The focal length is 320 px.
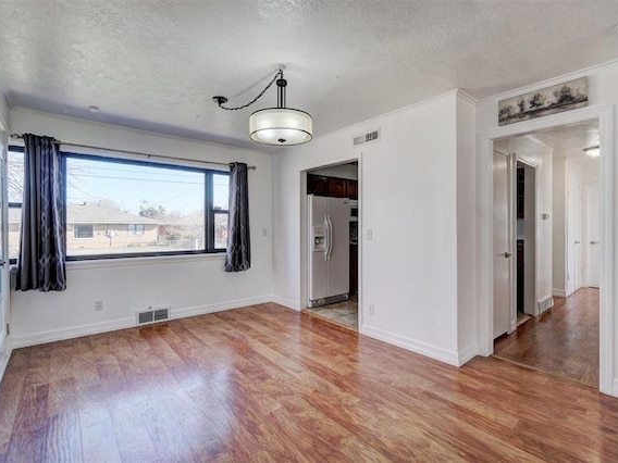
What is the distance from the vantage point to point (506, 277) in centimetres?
377

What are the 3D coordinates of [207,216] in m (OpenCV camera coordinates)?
(-1.54, -0.22, 4.86)

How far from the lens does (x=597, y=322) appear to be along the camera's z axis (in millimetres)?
4190

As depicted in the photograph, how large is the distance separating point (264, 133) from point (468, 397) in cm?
254

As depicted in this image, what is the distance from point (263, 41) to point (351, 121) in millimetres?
1814

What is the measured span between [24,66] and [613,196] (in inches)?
184

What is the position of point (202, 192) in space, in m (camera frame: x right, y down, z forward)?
(-1.61, -0.59, 4.85)

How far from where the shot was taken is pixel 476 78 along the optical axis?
2725mm

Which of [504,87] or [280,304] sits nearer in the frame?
[504,87]

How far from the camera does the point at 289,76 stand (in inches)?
106

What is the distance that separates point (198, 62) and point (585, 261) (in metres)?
8.00

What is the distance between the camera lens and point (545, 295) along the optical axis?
16.2ft

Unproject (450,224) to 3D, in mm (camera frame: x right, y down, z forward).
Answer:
(1344, -67, 3025)

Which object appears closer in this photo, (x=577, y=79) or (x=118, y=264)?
(x=577, y=79)

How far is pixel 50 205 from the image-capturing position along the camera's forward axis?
348cm

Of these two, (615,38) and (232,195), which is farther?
(232,195)

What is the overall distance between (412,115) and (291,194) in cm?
232

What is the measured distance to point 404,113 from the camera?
339cm

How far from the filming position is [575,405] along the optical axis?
7.54 ft

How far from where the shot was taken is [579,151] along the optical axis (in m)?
5.28

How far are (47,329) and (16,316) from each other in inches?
12.5

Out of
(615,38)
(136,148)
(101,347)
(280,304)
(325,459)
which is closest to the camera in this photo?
(325,459)

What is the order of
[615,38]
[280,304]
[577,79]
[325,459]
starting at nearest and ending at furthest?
[325,459] < [615,38] < [577,79] < [280,304]
